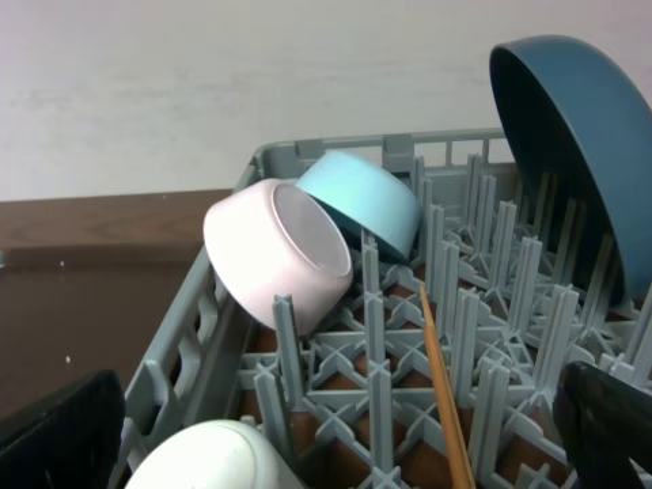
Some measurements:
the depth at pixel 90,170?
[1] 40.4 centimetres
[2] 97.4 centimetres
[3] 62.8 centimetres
3
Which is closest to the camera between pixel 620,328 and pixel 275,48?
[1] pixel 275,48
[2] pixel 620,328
2
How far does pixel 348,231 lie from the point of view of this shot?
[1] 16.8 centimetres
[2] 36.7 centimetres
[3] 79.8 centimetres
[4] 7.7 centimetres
2
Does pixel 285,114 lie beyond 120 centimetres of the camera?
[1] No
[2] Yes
1
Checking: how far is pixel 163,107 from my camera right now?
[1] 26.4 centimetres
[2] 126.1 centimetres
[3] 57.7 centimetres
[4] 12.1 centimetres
3
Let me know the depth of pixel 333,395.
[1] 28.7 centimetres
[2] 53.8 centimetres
1
